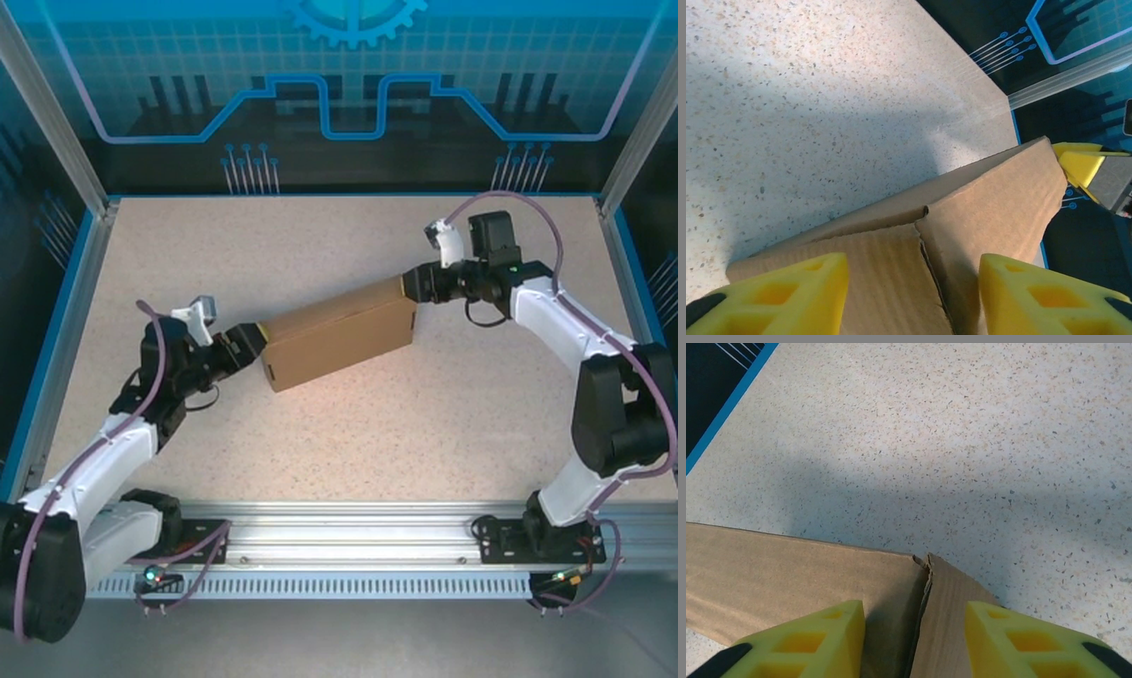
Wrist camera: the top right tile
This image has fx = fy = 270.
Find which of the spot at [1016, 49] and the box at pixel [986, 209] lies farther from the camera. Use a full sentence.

Of the spot at [1016, 49] and the box at pixel [986, 209], the more remote from the camera is the spot at [1016, 49].

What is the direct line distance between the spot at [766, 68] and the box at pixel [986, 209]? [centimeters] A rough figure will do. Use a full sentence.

Measured point to point, the spot at [766, 68] and the box at pixel [986, 209] are 22 centimeters apart.

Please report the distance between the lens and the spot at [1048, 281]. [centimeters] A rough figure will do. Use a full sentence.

Looking through the camera, the spot at [1048, 281] is about 7 centimeters away.

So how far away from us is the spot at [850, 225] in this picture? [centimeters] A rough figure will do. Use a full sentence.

The camera is separated from the spot at [850, 225] by 13 centimeters.

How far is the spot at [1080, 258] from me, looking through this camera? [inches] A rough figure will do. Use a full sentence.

The depth of the spot at [1080, 258] is 28 inches.

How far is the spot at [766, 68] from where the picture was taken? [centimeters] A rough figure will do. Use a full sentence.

Along the camera's viewing axis, the spot at [766, 68] is 23 centimeters out.

